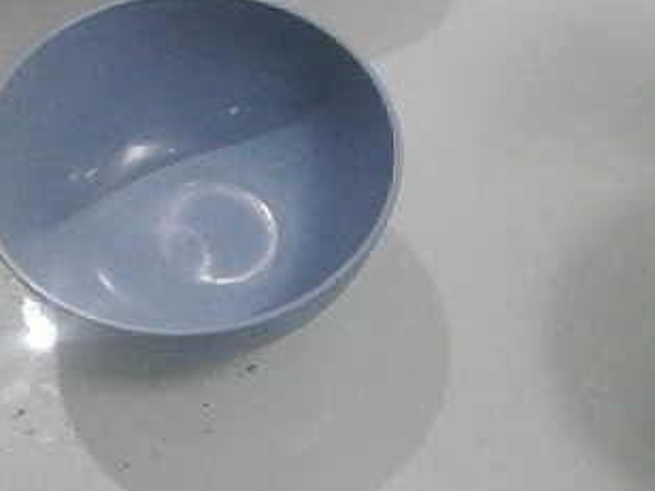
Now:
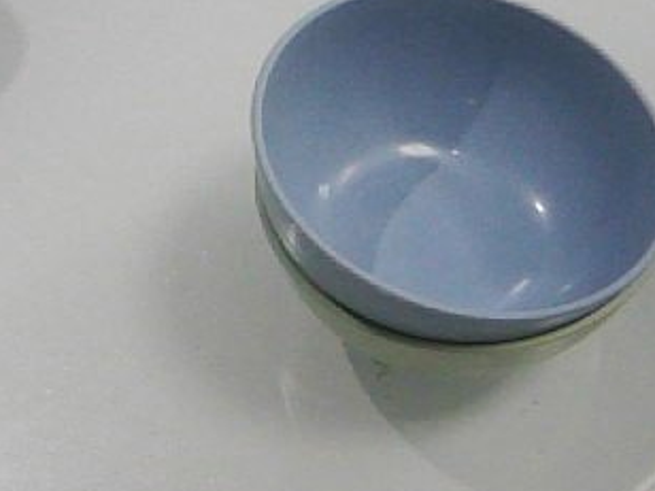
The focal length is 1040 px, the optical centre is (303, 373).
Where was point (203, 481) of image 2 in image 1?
out of view
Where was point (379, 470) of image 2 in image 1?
out of view
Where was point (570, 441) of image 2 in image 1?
out of view
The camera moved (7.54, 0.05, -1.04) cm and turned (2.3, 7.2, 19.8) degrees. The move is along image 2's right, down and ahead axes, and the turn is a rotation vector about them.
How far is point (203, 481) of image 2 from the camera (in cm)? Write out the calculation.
Match in image 1: out of view, so can't triangulate
Depth ≈ 35.2 cm
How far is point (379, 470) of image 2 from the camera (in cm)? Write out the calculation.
Match in image 1: out of view, so can't triangulate
Depth ≈ 35.1 cm
